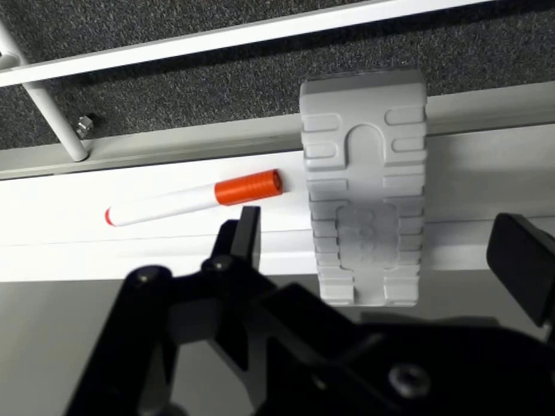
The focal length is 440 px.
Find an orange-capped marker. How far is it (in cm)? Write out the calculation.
Position in the image: (194, 197)
Endpoints: (105, 219), (283, 181)
Span in the image = sqrt((283 - 105)^2 + (219 - 181)^2) = 182 px
Real span ≈ 12.7 cm
Distance = focal length * real span / span in the image = 440 * 12.7 / 182 = 30.7 cm
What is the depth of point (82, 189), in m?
0.303
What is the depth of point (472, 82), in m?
0.981
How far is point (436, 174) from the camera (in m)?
0.267
